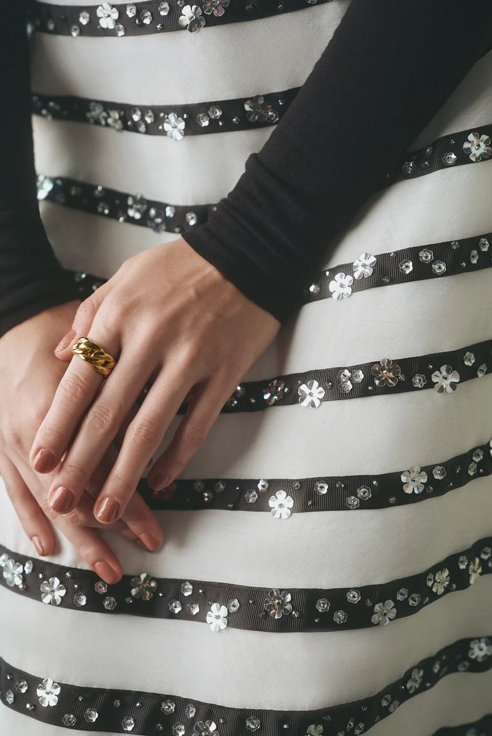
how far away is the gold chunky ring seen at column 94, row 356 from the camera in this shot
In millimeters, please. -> Approximately 399 mm.
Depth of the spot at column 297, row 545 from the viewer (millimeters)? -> Roughly 383 mm from the viewpoint.
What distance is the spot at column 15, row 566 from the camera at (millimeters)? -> I'd say 422 mm.
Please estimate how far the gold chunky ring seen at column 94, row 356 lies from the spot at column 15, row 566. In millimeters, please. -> Close to 115 mm.
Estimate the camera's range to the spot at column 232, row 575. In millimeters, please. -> The camera is 396 mm from the spot at column 232, row 575.
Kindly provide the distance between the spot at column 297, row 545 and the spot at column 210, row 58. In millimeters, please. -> Somewhere around 241 mm.
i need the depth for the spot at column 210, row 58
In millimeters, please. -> 428 mm.
